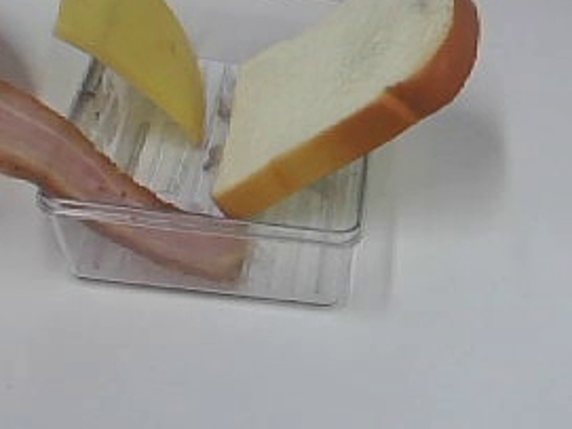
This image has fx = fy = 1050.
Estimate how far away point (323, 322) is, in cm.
45.4
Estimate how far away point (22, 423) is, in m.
0.409
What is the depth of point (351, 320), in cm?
45.6
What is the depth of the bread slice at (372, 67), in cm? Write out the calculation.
True size ≈ 13.1 cm
Edges: (220, 160), (474, 5)
Size in the image = √((474 - 220)² + (160 - 5)²) = 298 px
Distance = focal length × true size / size in the image = 1050 × 13.1 / 298 = 46.2 cm
